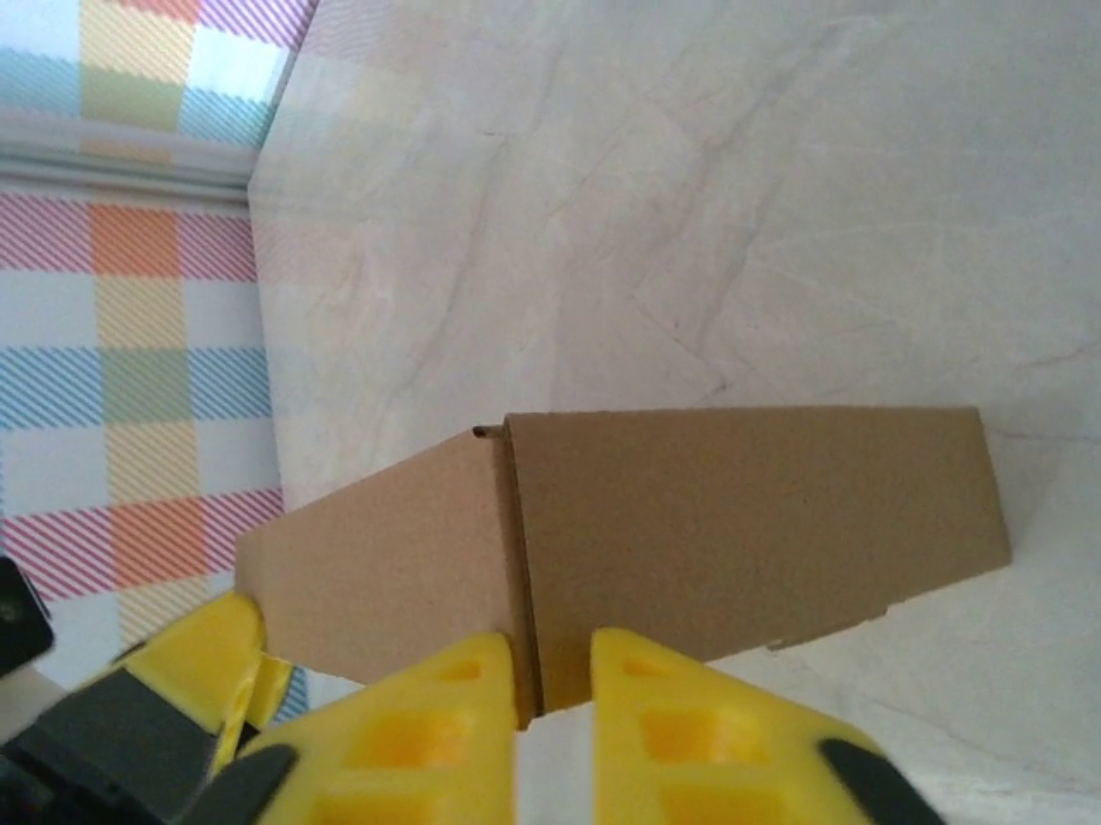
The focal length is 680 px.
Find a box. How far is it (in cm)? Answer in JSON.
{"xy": [709, 531], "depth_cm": 11.2}
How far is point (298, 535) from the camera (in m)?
0.180
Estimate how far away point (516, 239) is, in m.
0.335
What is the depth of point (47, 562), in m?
0.665
